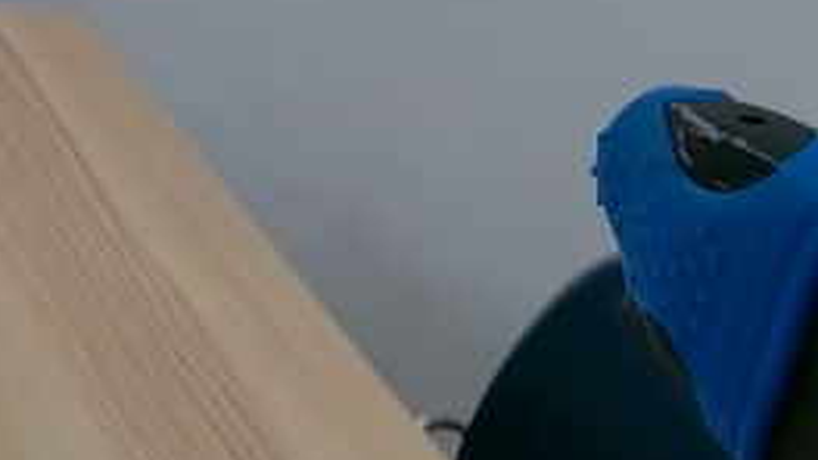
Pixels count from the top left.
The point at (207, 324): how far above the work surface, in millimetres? Its height is 0 millimeters.
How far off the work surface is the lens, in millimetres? The camera is at 377 millimeters.
